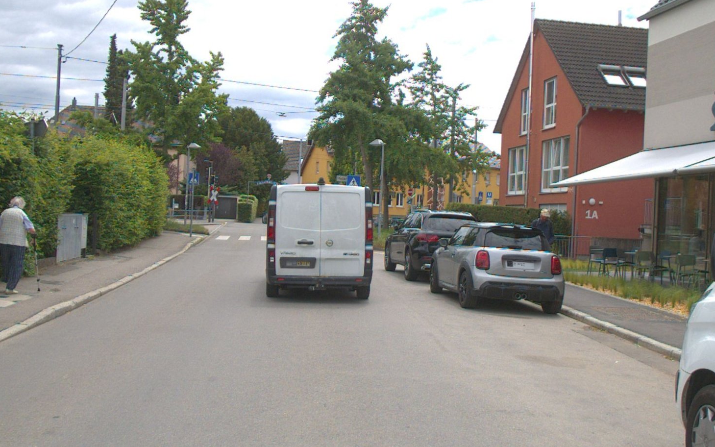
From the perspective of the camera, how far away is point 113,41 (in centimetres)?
7368

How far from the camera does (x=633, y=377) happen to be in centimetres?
812

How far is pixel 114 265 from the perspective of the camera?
19.5m

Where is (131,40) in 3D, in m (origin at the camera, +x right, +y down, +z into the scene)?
(-12.73, -9.79, 44.19)

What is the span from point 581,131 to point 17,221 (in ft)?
80.0

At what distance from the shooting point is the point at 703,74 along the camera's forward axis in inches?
783

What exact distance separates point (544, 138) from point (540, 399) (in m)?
30.1

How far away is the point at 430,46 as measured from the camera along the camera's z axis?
53.3 m

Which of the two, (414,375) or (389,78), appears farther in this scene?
(389,78)

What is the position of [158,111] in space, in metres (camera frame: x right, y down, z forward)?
(-10.44, -5.58, 41.29)

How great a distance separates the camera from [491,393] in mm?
6954

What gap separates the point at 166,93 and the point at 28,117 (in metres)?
25.9

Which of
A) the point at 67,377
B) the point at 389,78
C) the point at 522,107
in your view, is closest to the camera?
the point at 67,377

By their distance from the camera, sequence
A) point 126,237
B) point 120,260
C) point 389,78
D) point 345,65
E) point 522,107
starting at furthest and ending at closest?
point 389,78 > point 522,107 > point 345,65 > point 126,237 > point 120,260

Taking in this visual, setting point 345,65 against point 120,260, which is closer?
point 120,260

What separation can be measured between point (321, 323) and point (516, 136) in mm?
29764

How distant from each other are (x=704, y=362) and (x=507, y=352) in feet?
14.4

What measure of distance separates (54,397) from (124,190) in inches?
705

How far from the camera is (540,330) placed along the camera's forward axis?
11.2 meters

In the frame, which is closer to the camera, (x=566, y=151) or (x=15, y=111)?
(x=15, y=111)

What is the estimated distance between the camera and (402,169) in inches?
1661

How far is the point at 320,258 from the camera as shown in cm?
1302

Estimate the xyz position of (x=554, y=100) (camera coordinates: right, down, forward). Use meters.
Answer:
(8.61, -5.14, 34.78)
